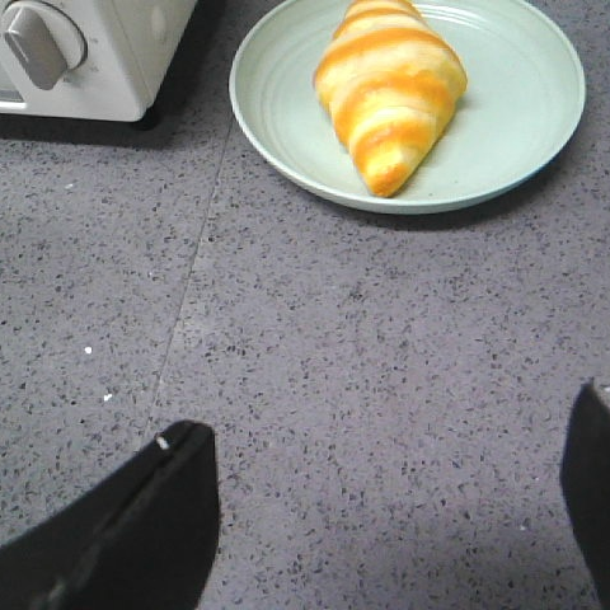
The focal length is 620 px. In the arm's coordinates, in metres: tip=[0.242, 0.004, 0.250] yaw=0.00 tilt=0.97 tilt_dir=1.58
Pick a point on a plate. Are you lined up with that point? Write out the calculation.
Plate: at (520, 108)
Where the gripper would land, going straight down: (398, 597)
Error right in the picture ≈ 0.079 m
Error up in the picture ≈ 0.253 m
Picture right, in the arm's axes = (cos(yaw), sin(yaw)) = (cos(0.00), sin(0.00)) = (1.000, 0.000)
Picture up, in the arm's axes = (-sin(yaw), cos(yaw)) = (0.000, 1.000)
Move = error right · picture right + error up · picture up = 0.079 · (1.000, 0.000) + 0.253 · (0.000, 1.000) = (0.079, 0.253) m
New position = tip + move = (0.242, 0.004) + (0.079, 0.253) = (0.321, 0.257) m
Distance to move = √(0.079² + 0.253²) = 0.265 m
Lined up (within 0.02 m)? 0.265 ≥ 0.02, so no
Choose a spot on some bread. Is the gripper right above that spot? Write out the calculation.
Bread: at (390, 81)
Where the gripper would land, going straight down: (398, 597)
Error right in the picture ≈ 0.004 m
Error up in the picture ≈ 0.231 m
Picture right, in the arm's axes = (cos(yaw), sin(yaw)) = (cos(0.00), sin(0.00)) = (1.000, 0.000)
Picture up, in the arm's axes = (-sin(yaw), cos(yaw)) = (0.000, 1.000)
Move = error right · picture right + error up · picture up = 0.004 · (1.000, 0.000) + 0.231 · (0.000, 1.000) = (0.004, 0.231) m
New position = tip + move = (0.242, 0.004) + (0.004, 0.231) = (0.246, 0.235) m
Distance to move = √(0.004² + 0.231²) = 0.231 m
Lined up (within 0.02 m)? 0.231 ≥ 0.02, so no
